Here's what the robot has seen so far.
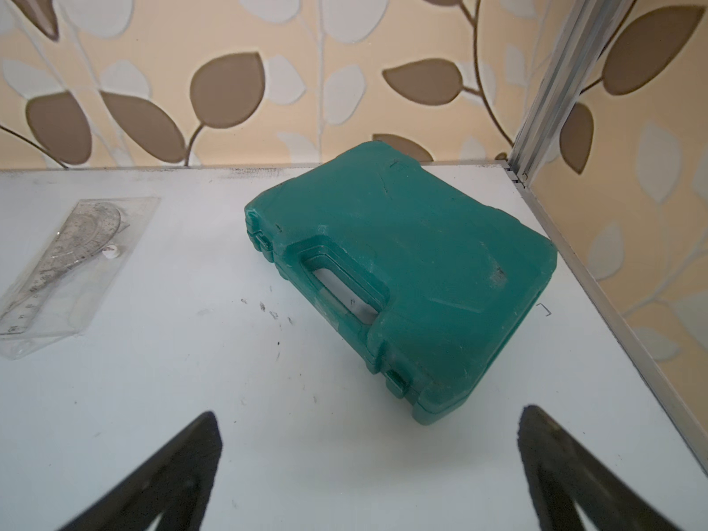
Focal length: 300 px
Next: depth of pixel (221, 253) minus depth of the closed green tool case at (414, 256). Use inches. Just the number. 2.9
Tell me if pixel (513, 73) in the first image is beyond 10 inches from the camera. Yes
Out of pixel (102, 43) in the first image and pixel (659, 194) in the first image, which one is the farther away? pixel (102, 43) in the first image
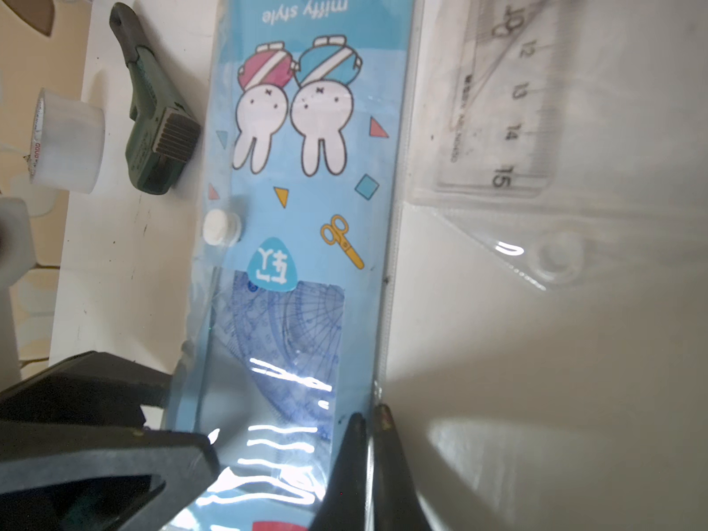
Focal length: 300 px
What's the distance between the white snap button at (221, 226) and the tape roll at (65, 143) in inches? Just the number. 12.4
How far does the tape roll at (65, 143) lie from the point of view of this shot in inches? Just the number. 12.0
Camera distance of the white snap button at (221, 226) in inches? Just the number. 4.8
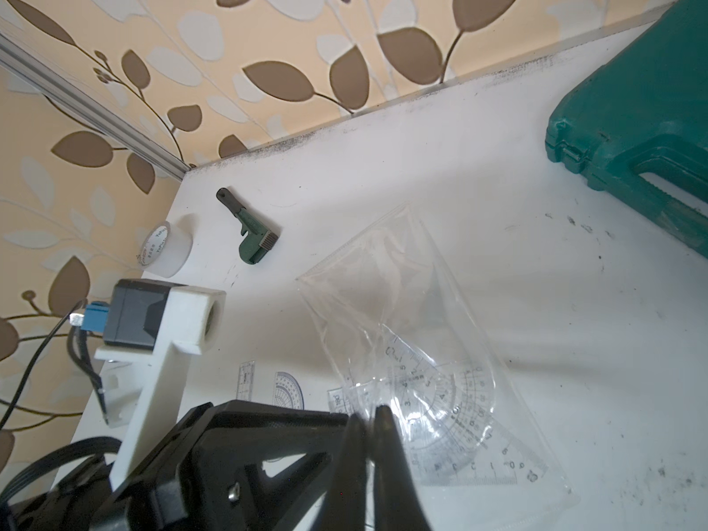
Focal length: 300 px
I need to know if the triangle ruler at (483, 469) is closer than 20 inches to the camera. Yes
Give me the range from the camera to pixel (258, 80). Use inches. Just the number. 19.6
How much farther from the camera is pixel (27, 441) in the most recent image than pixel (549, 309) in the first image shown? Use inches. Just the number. 11.3
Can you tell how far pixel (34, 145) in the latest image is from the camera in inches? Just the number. 22.6
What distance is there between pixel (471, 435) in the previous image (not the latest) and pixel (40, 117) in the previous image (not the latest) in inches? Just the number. 17.7
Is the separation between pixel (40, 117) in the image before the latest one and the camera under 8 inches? No
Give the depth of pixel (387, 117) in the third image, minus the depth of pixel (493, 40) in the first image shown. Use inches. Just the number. 2.9
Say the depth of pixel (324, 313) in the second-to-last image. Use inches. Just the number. 4.3
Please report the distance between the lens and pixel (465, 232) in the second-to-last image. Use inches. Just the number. 3.2
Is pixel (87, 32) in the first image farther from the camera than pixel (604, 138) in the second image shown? Yes
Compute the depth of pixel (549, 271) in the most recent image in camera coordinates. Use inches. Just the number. 10.4
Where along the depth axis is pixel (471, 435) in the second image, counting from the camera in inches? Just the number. 3.2
